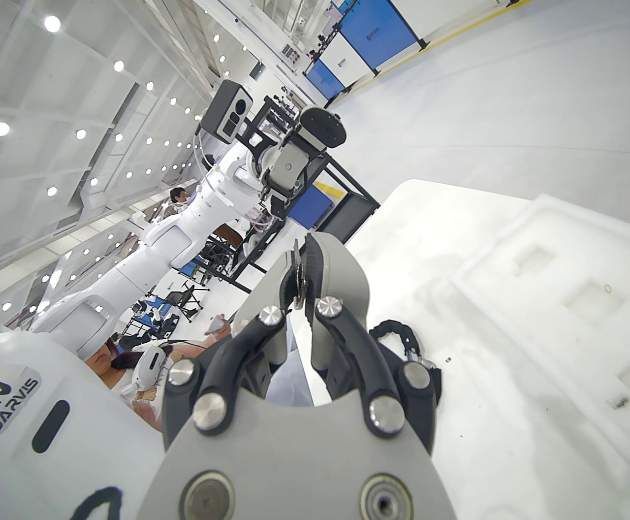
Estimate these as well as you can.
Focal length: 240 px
The spot at x=175, y=410 is how far from the camera? Tell me briefly. -> The spot at x=175, y=410 sits 0.06 metres from the camera.
Is the separation between the spot located at x=300, y=284 and the camera under 0.2 metres? -> Yep.
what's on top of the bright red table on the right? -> the table is white, not red
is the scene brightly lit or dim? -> brightly lit
Could you estimate how far the spot at x=303, y=270 is from the camera? Answer in a sentence. -> In this image, the depth of the spot at x=303, y=270 is roughly 0.12 metres.
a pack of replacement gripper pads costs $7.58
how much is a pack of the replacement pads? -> $7.58
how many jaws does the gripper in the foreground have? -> two
